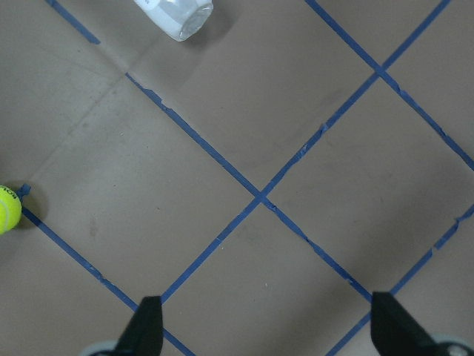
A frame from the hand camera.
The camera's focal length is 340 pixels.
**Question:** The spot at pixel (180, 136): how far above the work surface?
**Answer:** 0.000 meters

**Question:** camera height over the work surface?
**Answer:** 0.478 meters

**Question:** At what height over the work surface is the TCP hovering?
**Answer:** 0.325 meters

